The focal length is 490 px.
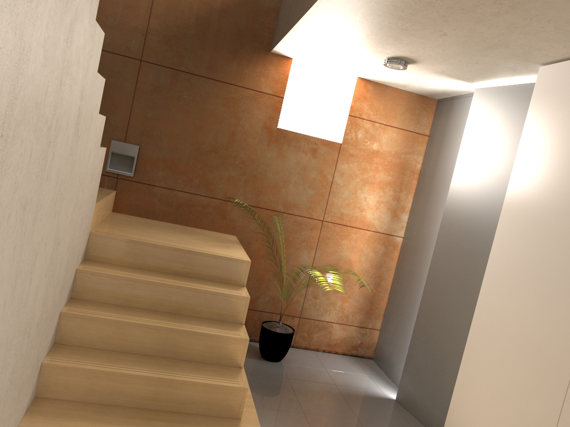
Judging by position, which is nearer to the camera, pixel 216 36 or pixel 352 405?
pixel 352 405

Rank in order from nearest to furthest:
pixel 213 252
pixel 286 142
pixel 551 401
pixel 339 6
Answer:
pixel 551 401
pixel 339 6
pixel 213 252
pixel 286 142

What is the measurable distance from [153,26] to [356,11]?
193 cm

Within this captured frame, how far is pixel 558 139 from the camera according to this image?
2.67 metres

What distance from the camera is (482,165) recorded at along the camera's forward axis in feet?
11.5

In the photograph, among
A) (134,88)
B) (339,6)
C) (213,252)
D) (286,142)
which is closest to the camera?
(339,6)

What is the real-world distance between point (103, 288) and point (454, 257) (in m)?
2.42

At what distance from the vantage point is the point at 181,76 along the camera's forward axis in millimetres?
4058

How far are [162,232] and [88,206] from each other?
870 mm

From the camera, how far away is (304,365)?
4.20 meters

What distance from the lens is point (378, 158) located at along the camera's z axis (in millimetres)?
4497

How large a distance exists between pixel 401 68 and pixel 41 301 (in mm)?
2791

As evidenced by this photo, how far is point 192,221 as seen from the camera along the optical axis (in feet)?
13.9

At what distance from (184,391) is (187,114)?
233cm

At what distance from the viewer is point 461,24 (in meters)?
2.59

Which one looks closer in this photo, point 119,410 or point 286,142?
point 119,410

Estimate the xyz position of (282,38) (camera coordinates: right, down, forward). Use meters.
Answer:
(-0.02, -1.31, 3.68)

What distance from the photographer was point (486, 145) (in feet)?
11.5

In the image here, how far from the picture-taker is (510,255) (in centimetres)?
285

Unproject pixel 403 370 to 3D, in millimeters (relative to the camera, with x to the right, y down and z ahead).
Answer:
(935, 1243, 3901)

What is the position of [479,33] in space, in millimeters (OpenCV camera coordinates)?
(1048, -973, 2658)

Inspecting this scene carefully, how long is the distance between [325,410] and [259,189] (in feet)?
6.14

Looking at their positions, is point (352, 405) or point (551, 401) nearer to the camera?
point (551, 401)
